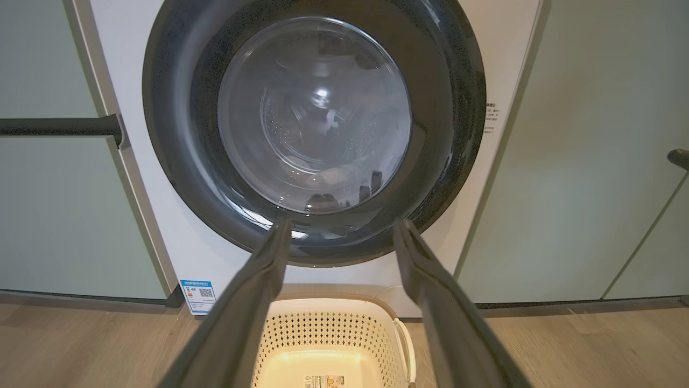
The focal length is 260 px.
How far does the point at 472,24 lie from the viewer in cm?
33.1

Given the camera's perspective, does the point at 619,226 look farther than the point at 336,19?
Yes

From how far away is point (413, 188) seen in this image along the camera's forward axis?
422mm

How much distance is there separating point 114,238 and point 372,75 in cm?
57.7

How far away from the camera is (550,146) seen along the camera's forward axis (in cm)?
41.9

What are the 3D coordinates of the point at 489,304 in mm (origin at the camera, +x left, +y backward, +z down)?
(-351, -624, 280)

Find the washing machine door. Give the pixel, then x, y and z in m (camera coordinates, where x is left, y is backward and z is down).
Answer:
[172,134], at (0.248, -0.377, -0.078)

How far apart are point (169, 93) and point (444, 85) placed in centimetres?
37.4

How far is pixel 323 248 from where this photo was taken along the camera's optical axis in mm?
471

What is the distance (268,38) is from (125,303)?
0.786 metres

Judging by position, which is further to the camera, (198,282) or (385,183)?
(198,282)

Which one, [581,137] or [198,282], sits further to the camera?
[198,282]

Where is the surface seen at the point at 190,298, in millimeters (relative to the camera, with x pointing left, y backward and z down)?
(348, -593, 251)

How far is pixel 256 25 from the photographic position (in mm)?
339

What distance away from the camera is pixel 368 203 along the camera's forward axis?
449 millimetres

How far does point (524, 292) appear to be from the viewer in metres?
0.594

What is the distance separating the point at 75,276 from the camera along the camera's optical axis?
56.3 cm

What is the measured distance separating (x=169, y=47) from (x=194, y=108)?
8.2 cm
